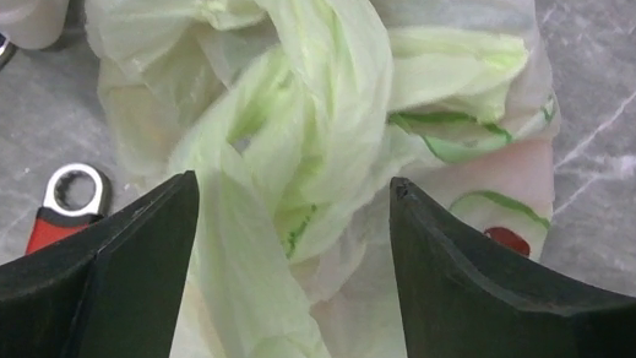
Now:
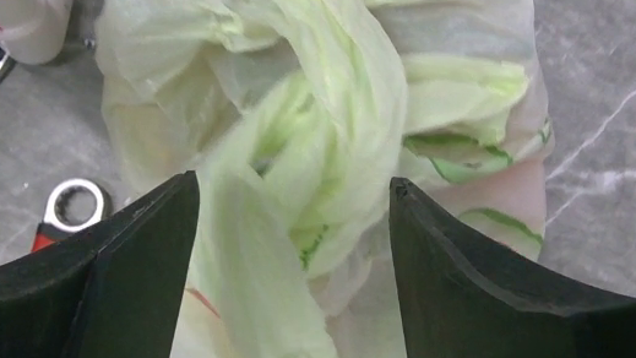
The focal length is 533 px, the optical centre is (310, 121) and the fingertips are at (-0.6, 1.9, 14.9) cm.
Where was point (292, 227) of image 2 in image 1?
[276, 208]
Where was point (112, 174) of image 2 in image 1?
[110, 159]
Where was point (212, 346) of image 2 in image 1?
[199, 330]
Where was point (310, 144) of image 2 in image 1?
[289, 119]
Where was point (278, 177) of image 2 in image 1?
[257, 155]
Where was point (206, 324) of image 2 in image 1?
[194, 308]
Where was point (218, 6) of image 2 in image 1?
out of view
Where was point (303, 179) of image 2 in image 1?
[283, 156]
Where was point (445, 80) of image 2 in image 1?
[437, 53]
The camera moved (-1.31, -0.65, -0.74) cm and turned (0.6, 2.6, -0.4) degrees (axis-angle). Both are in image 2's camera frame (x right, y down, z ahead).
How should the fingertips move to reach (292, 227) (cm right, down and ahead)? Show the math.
Match in image 1: (276, 208)
Lens distortion: small
Without the rotation = (276, 208) rotated by (-0.6, -2.6, 0.4) degrees = (251, 214)
Disparity in x = 251 − 292 = -41 px
Pixels from centre = 251 − 310 = -59 px
Depth = (focal length × move right − pixels from centre × move ahead) ÷ disparity = (533 × (-1.31) − (-59) × (-0.74)) ÷ (-41) = (-698.23 − 43.66) ÷ (-41) = -741.89 ÷ (-41) = 18.1 cm
Right of the camera = (x − centre x) × depth ÷ focal length = (292 − 310) × 18.1 ÷ 533 = -0.6 cm
Down from the camera = (y − centre y) × depth ÷ focal length = (227 − 121) × 18.1 ÷ 533 = 3.6 cm
From the fingertips = (right, down, depth) − fingertips = (-0.6, 3.6, 18.1) − (-0.6, 1.9, 14.9) = (0.0, 1.7, 3.2) cm
Between the fingers? no
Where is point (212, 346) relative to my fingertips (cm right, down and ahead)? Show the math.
Match in image 1: (199, 330)
Lens distortion: small
Without the rotation = (199, 330) rotated by (-0.6, -2.6, 0.4) degrees = (171, 338)
Disparity in x = 171 − 212 = -41 px
Pixels from centre = 171 − 310 = -139 px
Depth = (focal length × move right − pixels from centre × move ahead) ÷ disparity = (533 × (-1.31) − (-139) × (-0.74)) ÷ (-41) = (-698.23 − 102.86) ÷ (-41) = -801.09 ÷ (-41) = 19.5 cm
Right of the camera = (x − centre x) × depth ÷ focal length = (212 − 310) × 19.5 ÷ 533 = -3.6 cm
Down from the camera = (y − centre y) × depth ÷ focal length = (346 − 121) × 19.5 ÷ 533 = 8.2 cm
From the fingertips = (right, down, depth) − fingertips = (-3.6, 8.2, 19.5) − (-0.6, 1.9, 14.9) = (-3.0, 6.3, 4.6) cm
Between the fingers? no
